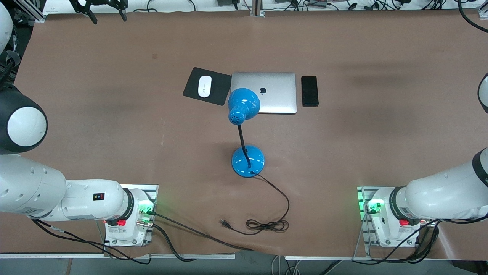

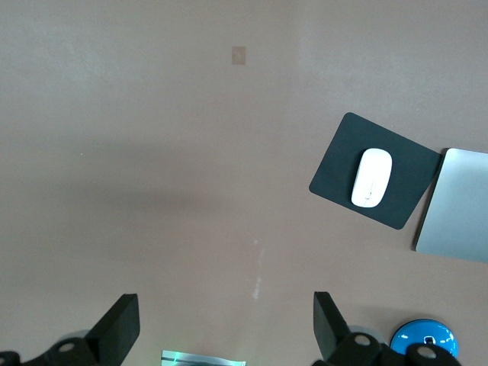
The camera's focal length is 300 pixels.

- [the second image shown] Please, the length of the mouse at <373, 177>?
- 10.9 cm
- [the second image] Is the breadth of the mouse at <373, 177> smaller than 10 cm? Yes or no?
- Yes
